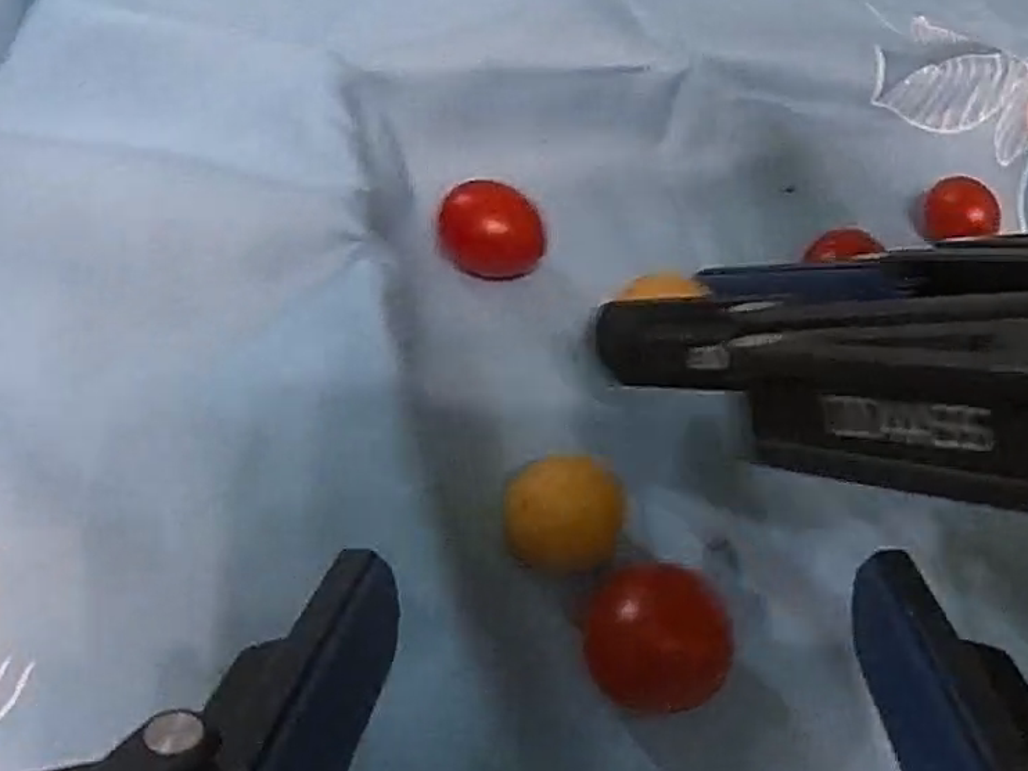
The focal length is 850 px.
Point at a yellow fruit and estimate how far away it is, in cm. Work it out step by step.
Pixel: (564, 510)
Opposite edges: (502, 515), (625, 515)
Span in pixels = 625 - 502 = 123 px
True span ≈ 2.6 cm
Distance = focal length * true span / span in pixels = 850 * 2.6 / 123 = 18.0 cm
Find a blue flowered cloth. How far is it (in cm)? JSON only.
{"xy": [110, 26], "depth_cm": 21.7}
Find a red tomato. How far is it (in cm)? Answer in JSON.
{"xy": [658, 637], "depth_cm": 15.6}
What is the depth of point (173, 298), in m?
0.18
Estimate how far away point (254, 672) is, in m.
0.09
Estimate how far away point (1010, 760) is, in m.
0.07
